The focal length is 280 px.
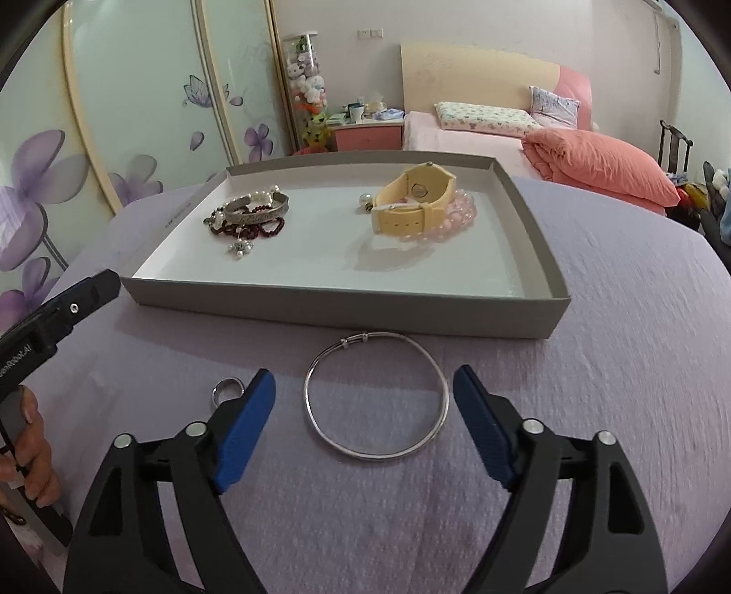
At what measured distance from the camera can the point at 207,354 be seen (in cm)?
15.7

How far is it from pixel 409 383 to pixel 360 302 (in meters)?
0.048

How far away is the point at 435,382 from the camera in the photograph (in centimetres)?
13.5

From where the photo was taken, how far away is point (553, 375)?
0.414 ft

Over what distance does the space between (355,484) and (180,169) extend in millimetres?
1323

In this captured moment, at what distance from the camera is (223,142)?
1.190 m

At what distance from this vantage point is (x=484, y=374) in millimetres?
134

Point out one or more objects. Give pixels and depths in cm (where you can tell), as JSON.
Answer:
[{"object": "silver cuff", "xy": [258, 208], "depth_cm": 25.0}, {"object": "small silver ring", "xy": [227, 389]}, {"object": "pink bead bracelet", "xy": [459, 220]}, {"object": "thin silver bangle", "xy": [375, 450]}, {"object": "grey tray", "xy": [347, 311], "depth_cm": 14.5}, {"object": "yellow watch", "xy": [411, 201]}]

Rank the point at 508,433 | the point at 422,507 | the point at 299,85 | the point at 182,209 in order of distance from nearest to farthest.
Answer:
1. the point at 508,433
2. the point at 422,507
3. the point at 182,209
4. the point at 299,85

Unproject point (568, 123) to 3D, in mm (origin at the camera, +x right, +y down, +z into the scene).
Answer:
(1438, -1229, 1311)

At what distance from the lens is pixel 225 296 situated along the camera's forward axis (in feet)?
0.507

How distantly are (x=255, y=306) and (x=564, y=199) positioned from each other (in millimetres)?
336

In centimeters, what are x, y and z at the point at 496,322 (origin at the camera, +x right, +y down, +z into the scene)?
(6.7, 1.3, 13.3)

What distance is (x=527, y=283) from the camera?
166 mm

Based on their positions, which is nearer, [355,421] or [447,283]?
[355,421]

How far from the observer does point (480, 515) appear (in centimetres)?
8.7

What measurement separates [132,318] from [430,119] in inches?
73.60

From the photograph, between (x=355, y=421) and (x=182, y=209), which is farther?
(x=182, y=209)
